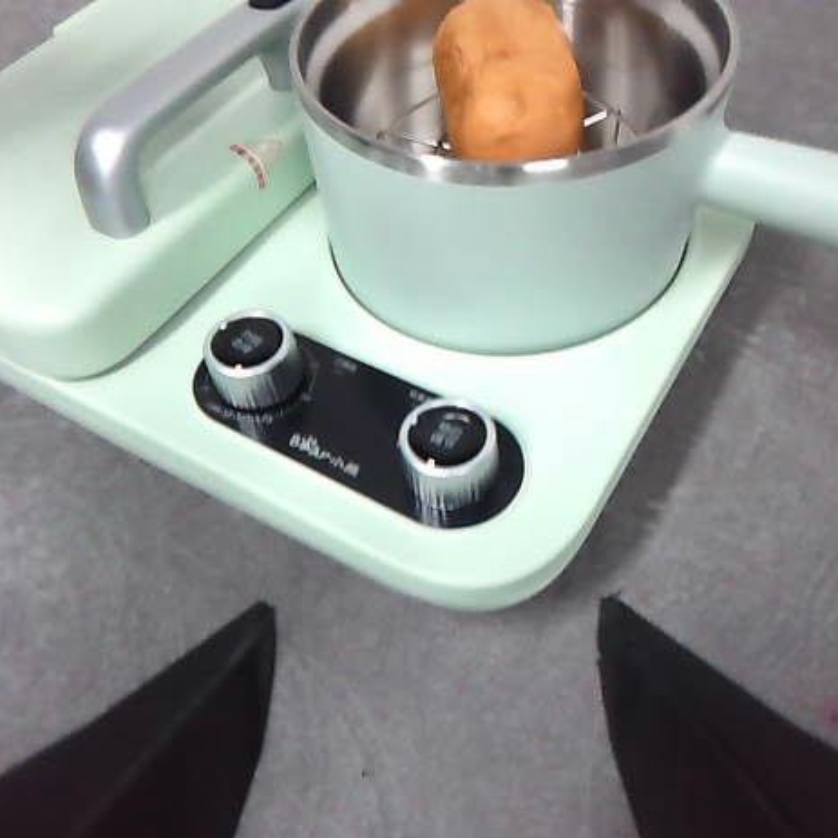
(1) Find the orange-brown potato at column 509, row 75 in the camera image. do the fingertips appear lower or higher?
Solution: Lower.
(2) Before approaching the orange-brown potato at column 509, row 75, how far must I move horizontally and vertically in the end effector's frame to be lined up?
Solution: Right 2.6 centimeters; up 8.5 centimeters.
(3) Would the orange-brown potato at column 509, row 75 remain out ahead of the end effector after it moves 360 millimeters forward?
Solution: No.
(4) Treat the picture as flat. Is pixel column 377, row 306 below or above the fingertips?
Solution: Above.
